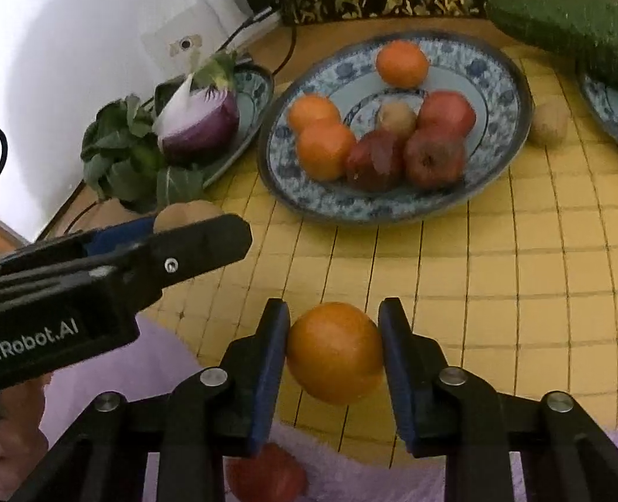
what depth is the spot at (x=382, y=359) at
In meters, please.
Somewhere near 0.113 m.
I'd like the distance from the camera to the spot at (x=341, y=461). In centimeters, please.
Around 12.8 cm.
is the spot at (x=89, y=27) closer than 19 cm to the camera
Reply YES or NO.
NO
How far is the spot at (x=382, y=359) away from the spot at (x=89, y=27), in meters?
About 0.439 m apart.
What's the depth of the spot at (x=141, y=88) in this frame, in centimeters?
Maybe 38.0 cm.
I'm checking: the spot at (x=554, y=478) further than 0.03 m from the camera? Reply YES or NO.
YES
